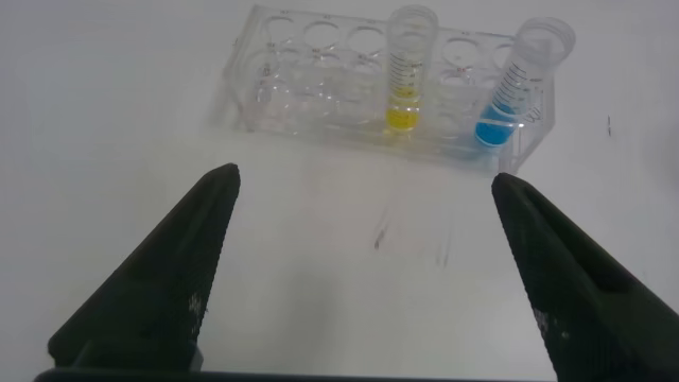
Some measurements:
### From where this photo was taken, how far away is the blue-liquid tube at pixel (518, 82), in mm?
208mm, roughly.

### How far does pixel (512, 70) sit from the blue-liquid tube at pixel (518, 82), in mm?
Roughly 8mm.

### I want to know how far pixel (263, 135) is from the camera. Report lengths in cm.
32.5cm from the camera.

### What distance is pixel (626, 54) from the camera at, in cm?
Roughly 33.7cm from the viewpoint.

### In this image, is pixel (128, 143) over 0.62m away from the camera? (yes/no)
No

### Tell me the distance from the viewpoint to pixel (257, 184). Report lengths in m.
Its depth is about 0.305m.

